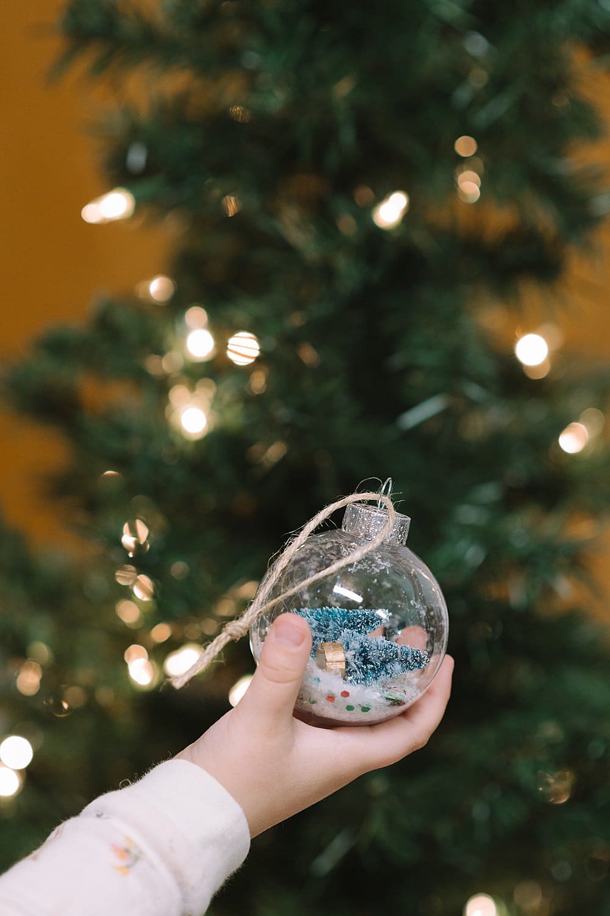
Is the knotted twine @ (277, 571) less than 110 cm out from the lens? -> yes
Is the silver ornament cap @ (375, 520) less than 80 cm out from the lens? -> yes
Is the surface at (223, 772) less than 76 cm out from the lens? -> yes
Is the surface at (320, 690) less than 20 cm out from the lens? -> no
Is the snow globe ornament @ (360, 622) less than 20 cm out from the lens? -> no
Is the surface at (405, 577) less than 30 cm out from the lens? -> no
